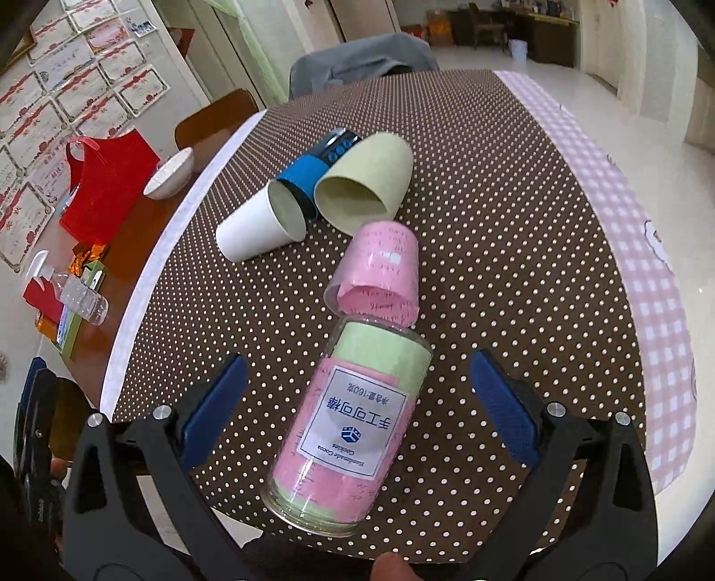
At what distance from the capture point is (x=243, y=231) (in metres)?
0.272

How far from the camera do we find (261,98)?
1.947 meters

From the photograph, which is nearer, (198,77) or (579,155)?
(579,155)

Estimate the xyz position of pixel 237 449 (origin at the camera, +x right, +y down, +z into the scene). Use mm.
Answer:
(-108, 154, 193)

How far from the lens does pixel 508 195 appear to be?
0.855 ft

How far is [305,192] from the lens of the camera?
27.1 cm

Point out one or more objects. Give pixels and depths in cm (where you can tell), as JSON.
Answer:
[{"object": "white cup", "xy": [254, 227], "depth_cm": 26.6}, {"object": "pale green cup", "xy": [366, 178], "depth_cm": 22.3}, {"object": "blue cup", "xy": [312, 170], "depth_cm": 27.6}, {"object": "clear cup", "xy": [348, 429]}, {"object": "pink cup", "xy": [379, 273], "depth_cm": 18.5}]

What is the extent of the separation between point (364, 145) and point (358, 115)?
0.859 ft

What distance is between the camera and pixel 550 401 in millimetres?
151

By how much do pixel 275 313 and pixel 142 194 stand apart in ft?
2.854

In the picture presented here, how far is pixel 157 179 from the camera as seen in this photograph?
57.0 cm

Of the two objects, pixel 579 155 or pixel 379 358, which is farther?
pixel 579 155

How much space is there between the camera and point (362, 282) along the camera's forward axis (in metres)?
0.185

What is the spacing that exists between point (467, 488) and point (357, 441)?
0.316ft

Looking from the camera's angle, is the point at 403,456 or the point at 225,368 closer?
the point at 225,368

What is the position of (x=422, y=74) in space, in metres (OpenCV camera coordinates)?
(0.153, -0.487, 0.523)

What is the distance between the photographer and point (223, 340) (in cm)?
26.4

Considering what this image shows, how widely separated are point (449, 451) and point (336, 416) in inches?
3.63
